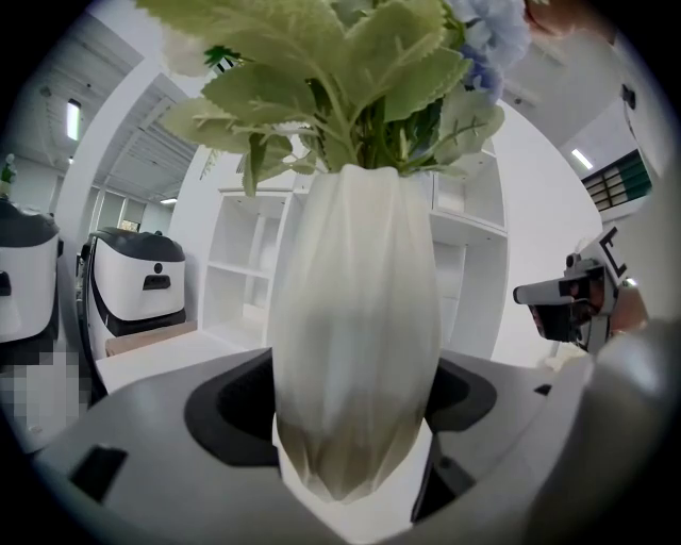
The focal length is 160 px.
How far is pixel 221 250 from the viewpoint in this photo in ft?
1.607

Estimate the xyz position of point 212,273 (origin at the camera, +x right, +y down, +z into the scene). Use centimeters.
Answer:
(-44.6, 0.6, 46.3)

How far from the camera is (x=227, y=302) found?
548mm

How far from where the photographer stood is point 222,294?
523 mm

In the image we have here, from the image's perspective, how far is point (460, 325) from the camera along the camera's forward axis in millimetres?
555

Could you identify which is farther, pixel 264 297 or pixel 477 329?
pixel 264 297

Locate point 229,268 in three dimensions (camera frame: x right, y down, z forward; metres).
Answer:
(-0.344, -0.008, 0.431)

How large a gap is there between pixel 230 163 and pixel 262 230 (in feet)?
1.073

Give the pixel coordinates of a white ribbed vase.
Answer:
[355,341]

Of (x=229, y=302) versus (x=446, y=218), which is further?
(x=229, y=302)

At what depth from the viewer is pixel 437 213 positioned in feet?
1.289

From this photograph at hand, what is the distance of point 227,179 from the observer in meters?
0.434

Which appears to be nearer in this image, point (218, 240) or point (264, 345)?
point (264, 345)

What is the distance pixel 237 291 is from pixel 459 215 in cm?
84.1

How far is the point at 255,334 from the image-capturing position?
1.718 ft

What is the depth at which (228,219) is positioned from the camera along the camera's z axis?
0.489 m

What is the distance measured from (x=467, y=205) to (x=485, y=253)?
0.257m

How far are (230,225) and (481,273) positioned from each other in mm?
943
